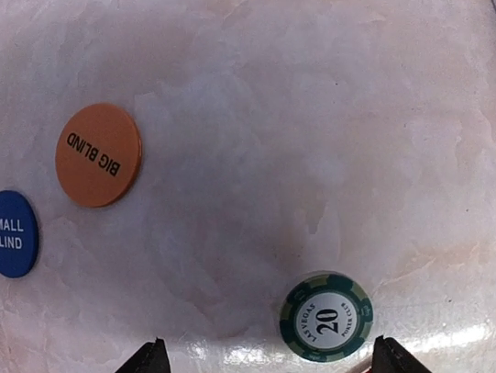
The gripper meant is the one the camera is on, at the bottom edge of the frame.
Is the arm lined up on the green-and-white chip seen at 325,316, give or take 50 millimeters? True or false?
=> true
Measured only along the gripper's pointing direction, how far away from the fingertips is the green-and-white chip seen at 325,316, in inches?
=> 1.2
